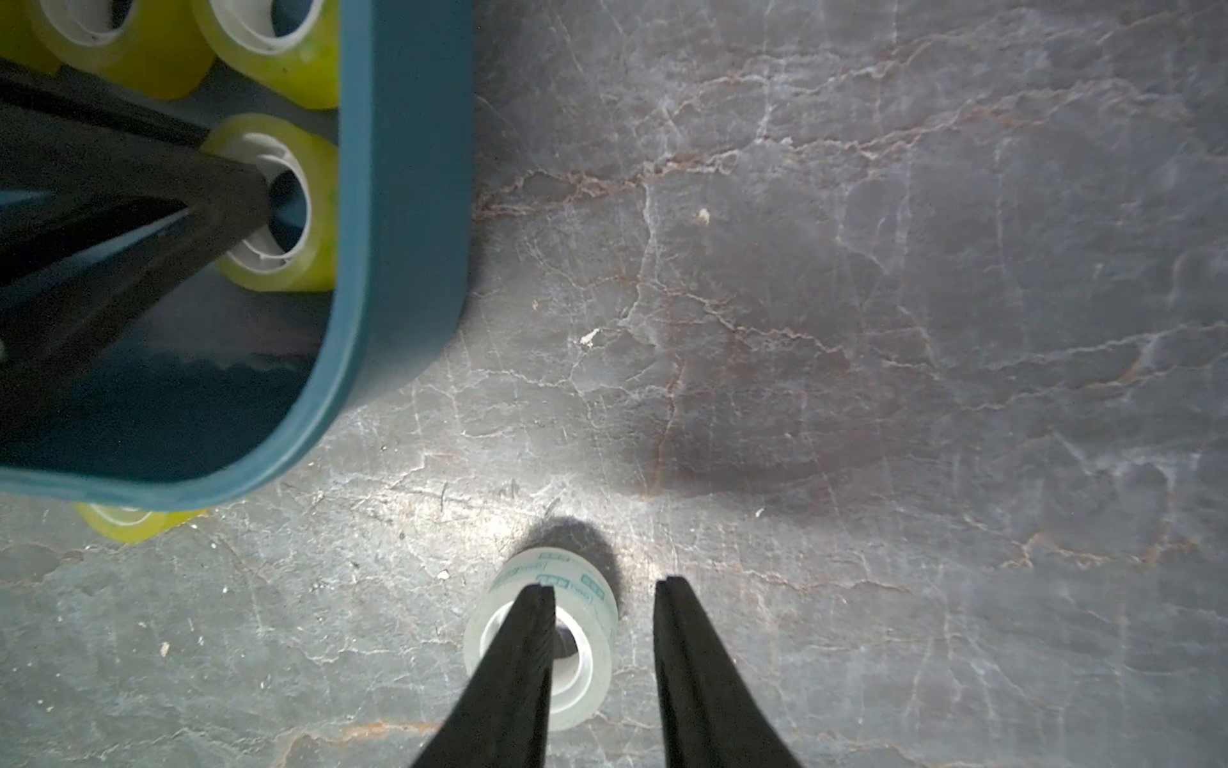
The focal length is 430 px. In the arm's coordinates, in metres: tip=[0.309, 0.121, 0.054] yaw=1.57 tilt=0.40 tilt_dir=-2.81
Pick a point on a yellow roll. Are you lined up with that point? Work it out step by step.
Yellow roll: at (291, 62)
Going straight down, the gripper lands at: (626, 526)
Error right in the image ≈ -0.091 m
Error up in the image ≈ 0.127 m
Image right, in the arm's axes = (cos(yaw), sin(yaw)) = (cos(1.57), sin(1.57)) = (0.001, 1.000)
Image up, in the arm's axes = (-sin(yaw), cos(yaw)) = (-1.000, 0.001)
Move = error right × image right + error up × image up = -0.091 × (0.001, 1.000) + 0.127 × (-1.000, 0.001) = (-0.127, -0.091) m
Target = tip + move = (0.309, 0.121) + (-0.127, -0.091) = (0.182, 0.030) m
Length of the move = √((-0.127)² + (-0.091)²) = 0.156 m
Lined up (within 0.02 m)? 0.156 ≥ 0.02, so no
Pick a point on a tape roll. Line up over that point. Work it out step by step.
Tape roll: at (586, 612)
Going straight down, the gripper lands at: (626, 526)
Error right in the image ≈ -0.010 m
Error up in the image ≈ -0.017 m
Image right, in the arm's axes = (cos(yaw), sin(yaw)) = (cos(1.57), sin(1.57)) = (0.001, 1.000)
Image up, in the arm's axes = (-sin(yaw), cos(yaw)) = (-1.000, 0.001)
Move = error right × image right + error up × image up = -0.010 × (0.001, 1.000) + (-0.017) × (-1.000, 0.001) = (0.017, -0.010) m
Target = tip + move = (0.309, 0.121) + (0.017, -0.010) = (0.326, 0.111) m
Length of the move = √(0.017² + (-0.010)²) = 0.01972 m
Lined up already (within 0.02 m)? 0.01972 < 0.02, so yes
